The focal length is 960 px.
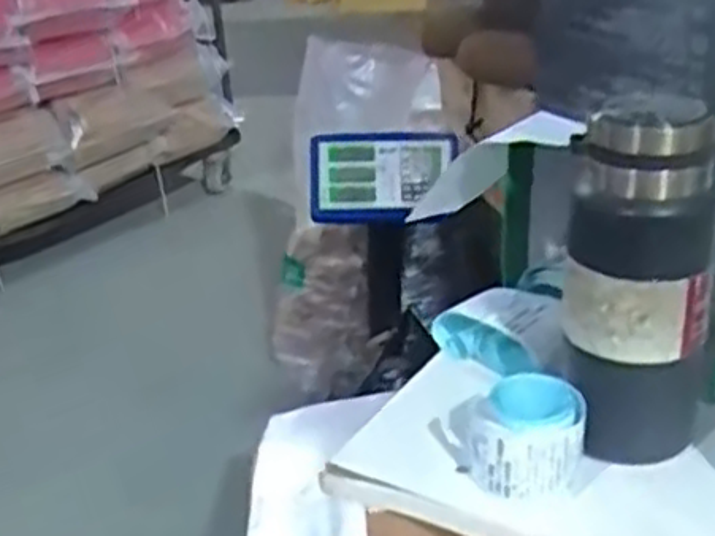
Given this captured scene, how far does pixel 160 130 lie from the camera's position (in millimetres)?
2425

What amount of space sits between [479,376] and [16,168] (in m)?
1.726

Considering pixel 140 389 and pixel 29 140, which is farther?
pixel 29 140

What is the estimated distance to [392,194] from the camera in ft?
5.153

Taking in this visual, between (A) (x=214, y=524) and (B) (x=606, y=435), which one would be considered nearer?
(B) (x=606, y=435)

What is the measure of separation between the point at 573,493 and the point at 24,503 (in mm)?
1473

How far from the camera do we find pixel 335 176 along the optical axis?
1.529 m

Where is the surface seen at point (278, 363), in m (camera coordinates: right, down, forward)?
(-0.149, 0.181, 1.811)

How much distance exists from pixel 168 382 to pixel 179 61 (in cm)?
109.0

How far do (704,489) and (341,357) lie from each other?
1.268m

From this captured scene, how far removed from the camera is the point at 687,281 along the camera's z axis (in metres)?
0.537

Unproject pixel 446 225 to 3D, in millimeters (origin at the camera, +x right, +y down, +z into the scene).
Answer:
(169, -80, 1852)

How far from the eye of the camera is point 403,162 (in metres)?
1.564

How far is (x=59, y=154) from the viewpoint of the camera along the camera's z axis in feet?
7.171

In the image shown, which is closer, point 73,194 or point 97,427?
point 97,427

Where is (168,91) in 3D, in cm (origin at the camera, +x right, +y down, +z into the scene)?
(-50.5, -47.3, 256.2)

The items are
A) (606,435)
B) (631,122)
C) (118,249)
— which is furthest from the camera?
(118,249)

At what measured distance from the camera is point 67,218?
7.805 feet

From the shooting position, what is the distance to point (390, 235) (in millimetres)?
1753

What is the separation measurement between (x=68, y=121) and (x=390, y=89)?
0.872 meters

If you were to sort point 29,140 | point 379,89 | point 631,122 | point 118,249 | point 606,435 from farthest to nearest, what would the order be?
point 118,249, point 29,140, point 379,89, point 606,435, point 631,122

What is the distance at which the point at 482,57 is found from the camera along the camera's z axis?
1440mm

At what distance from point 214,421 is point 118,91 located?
0.913 meters
